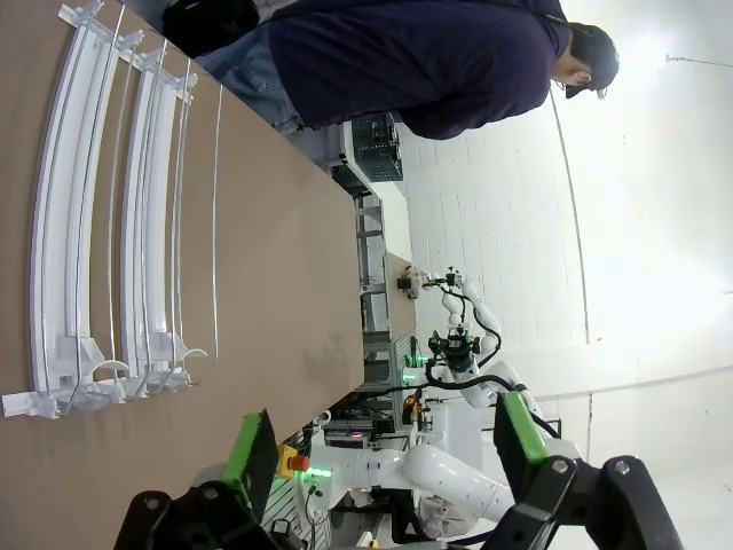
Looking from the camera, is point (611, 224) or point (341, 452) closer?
point (341, 452)

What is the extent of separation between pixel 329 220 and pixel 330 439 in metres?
2.445

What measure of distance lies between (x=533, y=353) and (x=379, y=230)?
2.392m

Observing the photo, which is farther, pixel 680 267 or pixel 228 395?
pixel 680 267

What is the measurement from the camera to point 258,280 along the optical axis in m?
0.676

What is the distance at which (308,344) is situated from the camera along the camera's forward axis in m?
0.870

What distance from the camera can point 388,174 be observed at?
173.4cm

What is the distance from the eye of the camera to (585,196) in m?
4.094

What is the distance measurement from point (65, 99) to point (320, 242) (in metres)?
0.723

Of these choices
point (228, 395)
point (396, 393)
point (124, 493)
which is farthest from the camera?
point (396, 393)

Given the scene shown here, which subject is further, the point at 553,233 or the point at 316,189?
the point at 553,233

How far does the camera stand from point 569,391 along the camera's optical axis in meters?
4.105

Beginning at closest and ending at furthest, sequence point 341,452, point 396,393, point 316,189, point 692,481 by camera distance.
point 316,189
point 341,452
point 396,393
point 692,481

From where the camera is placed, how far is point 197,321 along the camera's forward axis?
0.500 m

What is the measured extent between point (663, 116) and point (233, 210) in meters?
4.999

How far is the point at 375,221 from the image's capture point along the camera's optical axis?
3.125 meters

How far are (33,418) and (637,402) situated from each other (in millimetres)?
4872

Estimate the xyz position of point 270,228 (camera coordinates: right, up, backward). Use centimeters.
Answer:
(-18.9, 12.3, -73.2)

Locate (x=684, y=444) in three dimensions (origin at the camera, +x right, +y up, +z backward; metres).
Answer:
(3.451, -1.648, -3.501)

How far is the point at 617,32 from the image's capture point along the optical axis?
3656 mm

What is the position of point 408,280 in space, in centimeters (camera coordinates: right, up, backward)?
(26.6, 12.7, -326.6)

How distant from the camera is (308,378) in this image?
85.7 cm

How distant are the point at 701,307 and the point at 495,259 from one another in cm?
245.1
